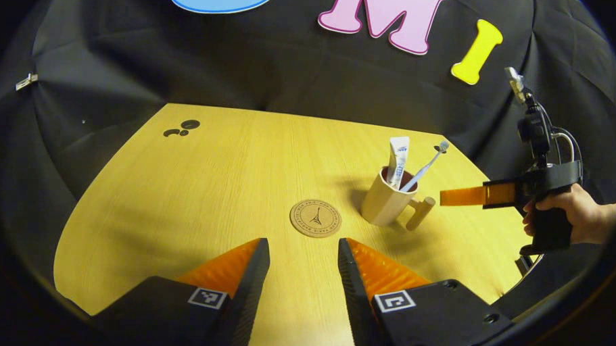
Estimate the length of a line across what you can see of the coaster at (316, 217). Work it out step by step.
Physical size ≈ 9.4 cm
Edges: (289, 215), (342, 222)
Size in the image = √((342 - 289)² + (222 - 215)²) = 53 px
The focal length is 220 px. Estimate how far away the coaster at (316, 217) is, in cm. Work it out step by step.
Distance from the camera = focal length × physical size / size in the image = 220 × 9.4 / 53 = 39.0 cm
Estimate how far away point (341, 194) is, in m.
0.433
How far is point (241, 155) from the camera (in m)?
0.482
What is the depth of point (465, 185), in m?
0.526
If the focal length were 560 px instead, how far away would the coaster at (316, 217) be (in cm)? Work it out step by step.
Distance from the camera = focal length × physical size / size in the image = 560 × 9.4 / 53 = 99.3 cm
